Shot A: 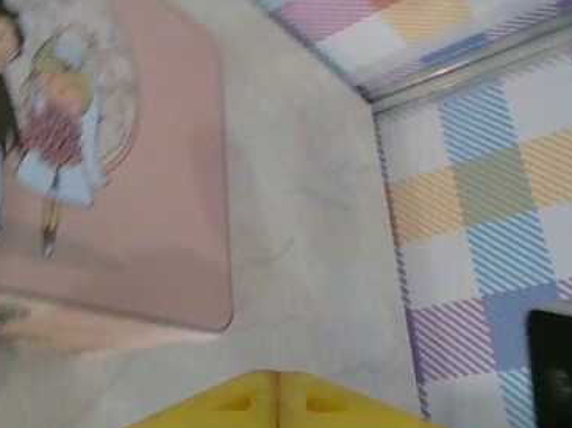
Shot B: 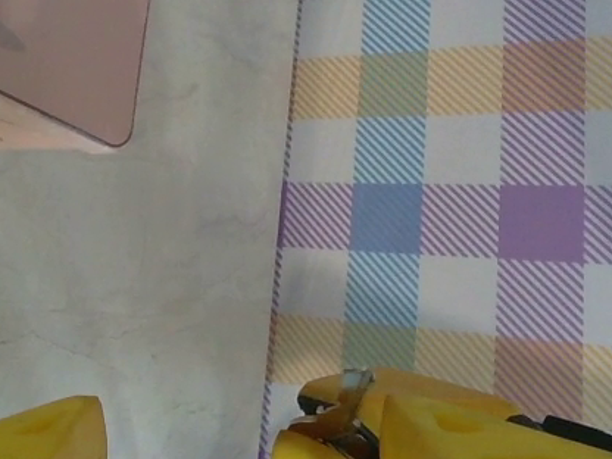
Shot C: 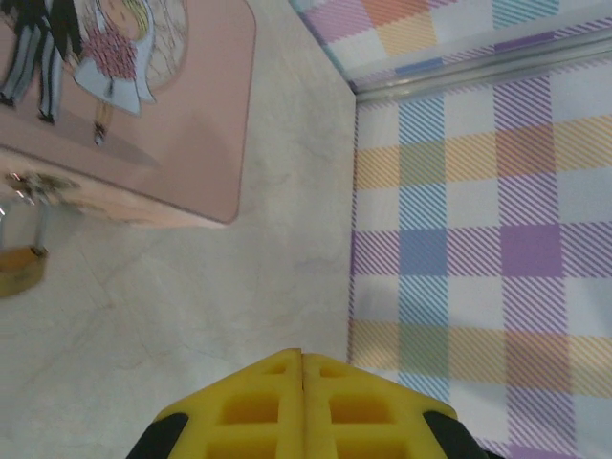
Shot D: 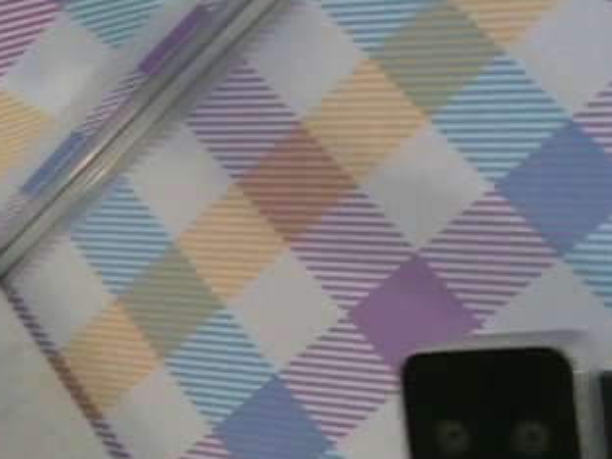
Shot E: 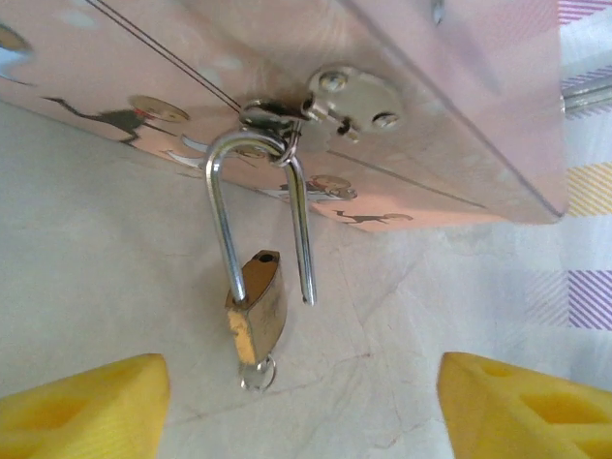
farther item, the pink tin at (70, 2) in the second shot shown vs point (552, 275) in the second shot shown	point (552, 275) in the second shot shown
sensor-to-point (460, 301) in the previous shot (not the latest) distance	706 millimeters
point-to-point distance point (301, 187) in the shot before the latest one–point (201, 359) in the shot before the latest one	198 millimeters
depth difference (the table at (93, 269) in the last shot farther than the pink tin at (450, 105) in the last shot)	27 millimeters
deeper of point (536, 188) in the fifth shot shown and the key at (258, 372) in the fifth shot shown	the key at (258, 372) in the fifth shot shown
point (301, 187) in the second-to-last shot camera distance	767 millimeters
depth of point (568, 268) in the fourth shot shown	688 millimeters
